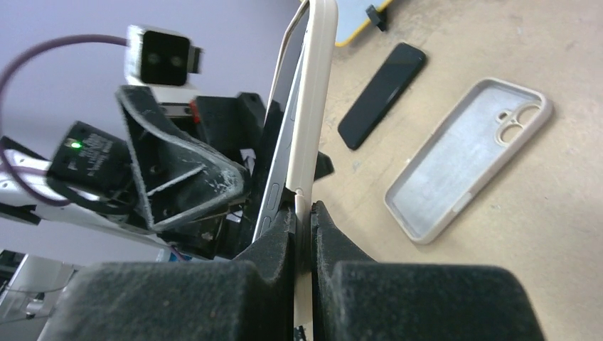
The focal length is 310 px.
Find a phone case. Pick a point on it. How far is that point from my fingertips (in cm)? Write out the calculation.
Where the fingertips would meet: pixel (303, 207), depth: about 15.0 cm
Phone case: pixel (501, 113), depth: about 25.5 cm
Forward = object depth - fingertip depth = 25.5 - 15.0 = 10.5 cm
Right of the fingertips: about 16.3 cm
Down from the fingertips: about -6.7 cm
Total distance = sqrt(forward^2 + right^2 + down^2) = sqrt(10.5^2 + 16.3^2 + (-6.7)^2) = 20.5 cm
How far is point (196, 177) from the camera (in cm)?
18.2
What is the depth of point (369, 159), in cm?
38.0
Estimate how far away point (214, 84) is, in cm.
65.5
